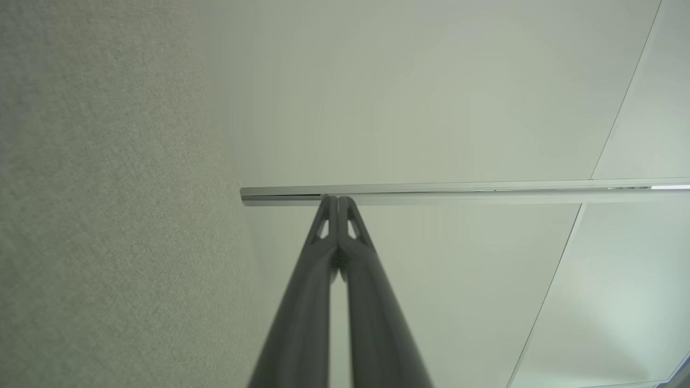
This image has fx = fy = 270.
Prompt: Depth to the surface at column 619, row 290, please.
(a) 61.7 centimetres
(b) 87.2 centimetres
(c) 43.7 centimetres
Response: b

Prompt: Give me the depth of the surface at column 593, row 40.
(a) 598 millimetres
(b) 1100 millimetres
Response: a

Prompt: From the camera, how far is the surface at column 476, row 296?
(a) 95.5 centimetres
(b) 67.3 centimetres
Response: a

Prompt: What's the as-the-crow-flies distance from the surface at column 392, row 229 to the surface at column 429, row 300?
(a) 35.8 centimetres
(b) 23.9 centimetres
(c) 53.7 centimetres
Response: a

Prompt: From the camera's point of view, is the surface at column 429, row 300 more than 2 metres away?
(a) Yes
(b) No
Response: b

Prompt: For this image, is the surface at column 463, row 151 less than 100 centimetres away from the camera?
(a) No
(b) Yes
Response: b

